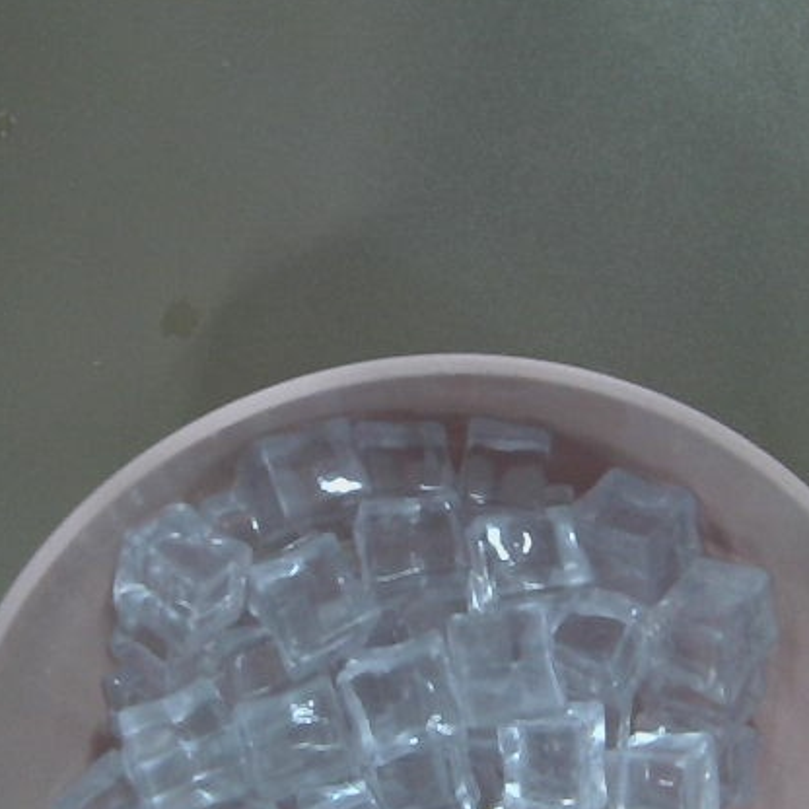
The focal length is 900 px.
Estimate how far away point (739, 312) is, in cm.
26.1
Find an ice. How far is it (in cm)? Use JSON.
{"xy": [636, 522], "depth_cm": 20.6}
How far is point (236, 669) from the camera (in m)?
0.209
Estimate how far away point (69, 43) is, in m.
0.253
